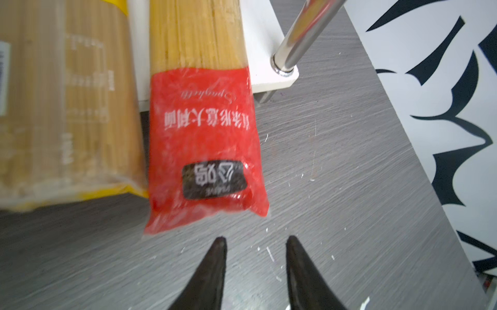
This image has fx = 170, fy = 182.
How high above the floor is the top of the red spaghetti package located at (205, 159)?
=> 4.0 inches
